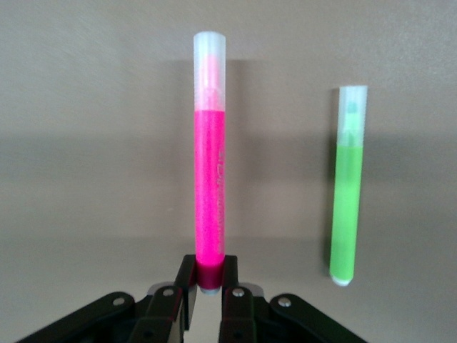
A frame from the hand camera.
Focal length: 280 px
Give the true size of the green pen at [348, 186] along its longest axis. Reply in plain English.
Somewhere around 5.1 inches.

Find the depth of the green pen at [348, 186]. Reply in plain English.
The depth is 6.7 inches.

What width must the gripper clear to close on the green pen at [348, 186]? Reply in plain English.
Maybe 0.6 inches.

